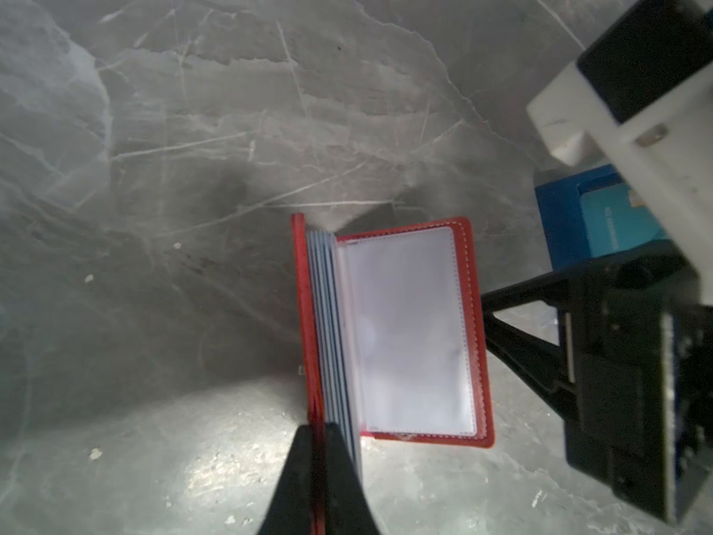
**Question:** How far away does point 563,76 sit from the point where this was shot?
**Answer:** 12.7cm

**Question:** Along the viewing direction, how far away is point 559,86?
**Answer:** 12.8cm

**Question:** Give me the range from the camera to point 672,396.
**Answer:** 9.5cm

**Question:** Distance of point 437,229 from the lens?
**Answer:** 13.4cm

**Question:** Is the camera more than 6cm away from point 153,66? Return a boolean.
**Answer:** true

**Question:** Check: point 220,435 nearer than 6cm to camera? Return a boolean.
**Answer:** false

